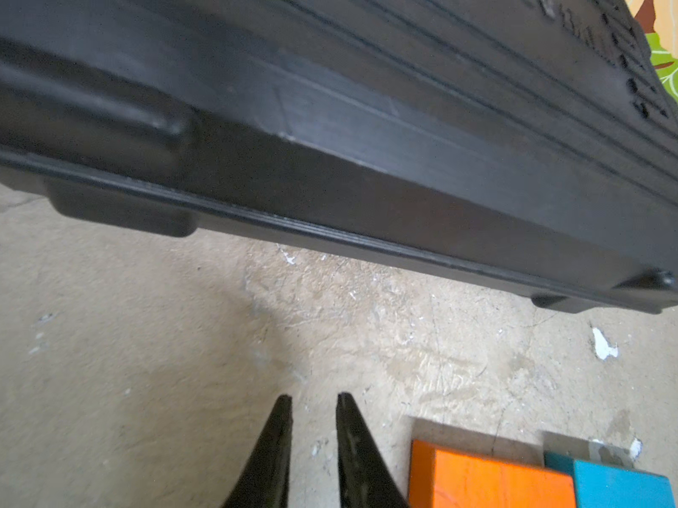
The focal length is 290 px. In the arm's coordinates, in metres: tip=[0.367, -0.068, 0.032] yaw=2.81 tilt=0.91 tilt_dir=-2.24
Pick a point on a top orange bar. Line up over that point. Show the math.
Top orange bar: at (491, 480)
Spot straight below the gripper: (296, 404)
Gap right in the picture ≈ 0.085 m
Gap up in the picture ≈ -0.030 m
Picture right, in the arm's axes = (cos(yaw), sin(yaw)) = (cos(2.81), sin(2.81)) = (-0.946, 0.326)
Picture up, in the arm's axes = (-sin(yaw), cos(yaw)) = (-0.326, -0.946)
Move = gap right * picture right + gap up * picture up = 0.085 * (-0.946, 0.326) + (-0.030) * (-0.326, -0.946) = (-0.071, 0.056) m
Target = tip + move = (0.367, -0.068) + (-0.071, 0.056) = (0.296, -0.012) m
Length of the move = sqrt((-0.071)^2 + 0.056^2) = 0.090 m
Lined up before moving (within 0.02 m)? 0.090 >= 0.02, so no
